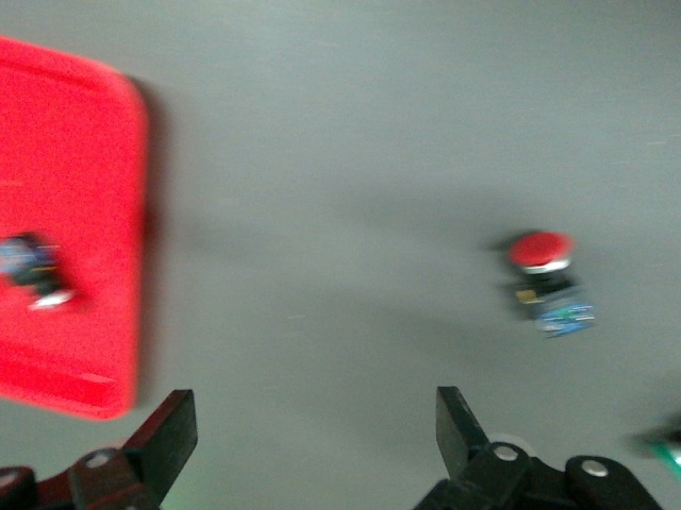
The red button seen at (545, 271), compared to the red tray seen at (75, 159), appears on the right side in the image.
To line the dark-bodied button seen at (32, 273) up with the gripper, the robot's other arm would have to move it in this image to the right.
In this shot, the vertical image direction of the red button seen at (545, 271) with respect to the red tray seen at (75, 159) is down.
